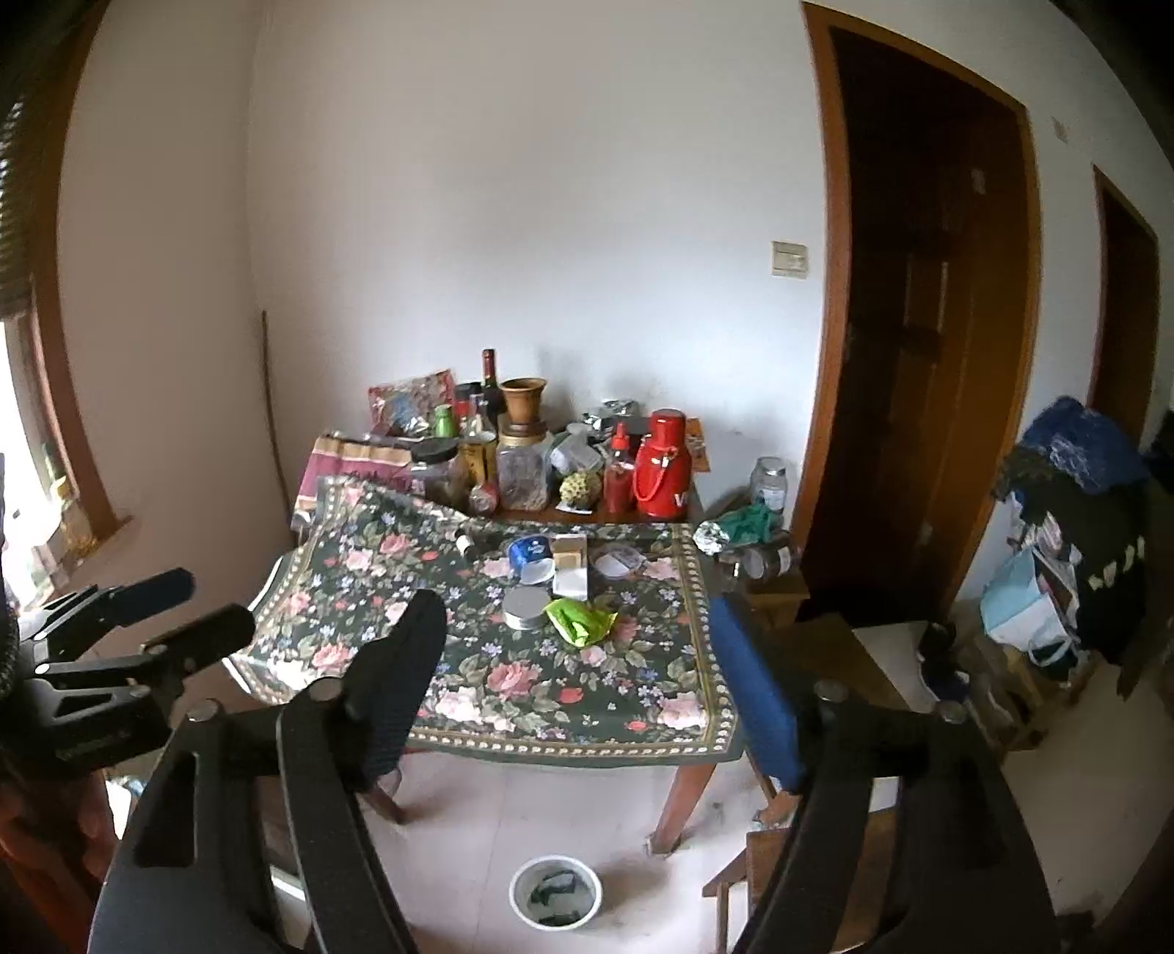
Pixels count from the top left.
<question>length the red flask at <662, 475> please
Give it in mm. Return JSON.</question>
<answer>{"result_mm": 195}</answer>
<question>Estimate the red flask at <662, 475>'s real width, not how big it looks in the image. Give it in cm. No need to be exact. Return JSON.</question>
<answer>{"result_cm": 10}</answer>
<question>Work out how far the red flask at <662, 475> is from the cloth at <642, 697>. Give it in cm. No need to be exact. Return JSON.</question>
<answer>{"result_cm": 39}</answer>
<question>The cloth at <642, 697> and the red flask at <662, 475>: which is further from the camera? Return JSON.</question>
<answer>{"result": "red flask"}</answer>
